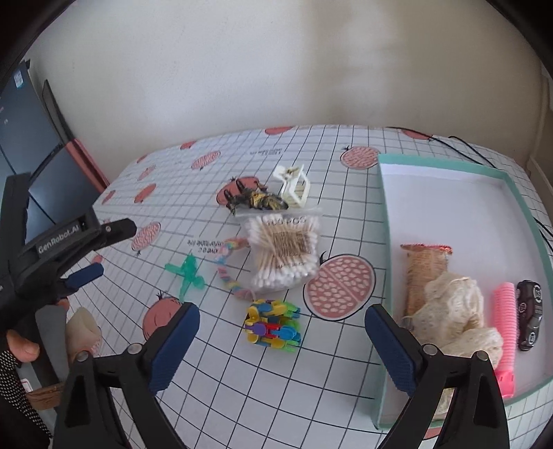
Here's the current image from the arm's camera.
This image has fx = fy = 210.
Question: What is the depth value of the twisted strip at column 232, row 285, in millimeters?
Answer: 214 mm

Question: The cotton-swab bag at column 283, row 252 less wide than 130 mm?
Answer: yep

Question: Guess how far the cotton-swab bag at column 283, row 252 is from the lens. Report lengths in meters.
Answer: 0.182 m

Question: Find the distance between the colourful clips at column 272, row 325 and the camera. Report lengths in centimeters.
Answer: 14.7 cm

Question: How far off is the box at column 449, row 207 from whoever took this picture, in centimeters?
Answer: 19.3 cm

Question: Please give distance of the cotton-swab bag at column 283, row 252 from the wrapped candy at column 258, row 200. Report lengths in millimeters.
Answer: 89 mm

